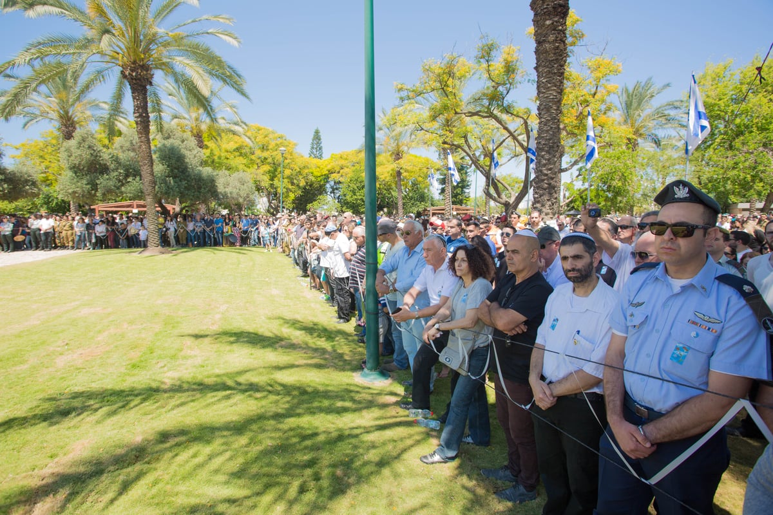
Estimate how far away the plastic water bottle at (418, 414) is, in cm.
450.8
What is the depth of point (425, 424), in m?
4.359
